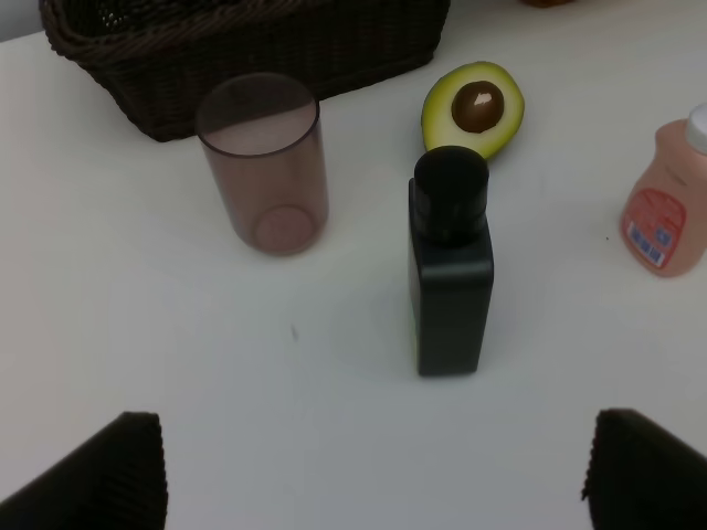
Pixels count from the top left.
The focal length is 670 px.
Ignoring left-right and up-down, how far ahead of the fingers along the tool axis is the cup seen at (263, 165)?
It's 24 cm.

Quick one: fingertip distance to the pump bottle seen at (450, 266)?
About 18 cm straight-line.

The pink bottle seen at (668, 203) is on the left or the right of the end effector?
Right.

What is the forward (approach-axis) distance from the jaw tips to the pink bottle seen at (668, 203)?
I'd say 26 cm.

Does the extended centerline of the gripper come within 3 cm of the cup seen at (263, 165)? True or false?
false

